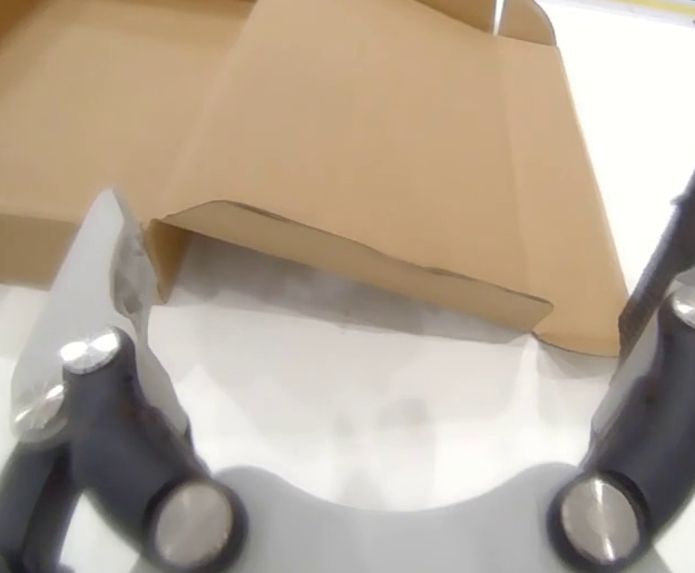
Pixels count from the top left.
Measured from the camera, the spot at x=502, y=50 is 17.6 in away.
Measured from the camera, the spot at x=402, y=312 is 12.3 in away.
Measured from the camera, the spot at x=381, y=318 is 12.2 in away.
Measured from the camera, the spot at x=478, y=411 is 11.2 in away.
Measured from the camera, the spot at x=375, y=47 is 14.8 in away.
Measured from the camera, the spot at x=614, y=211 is 14.3 in away.
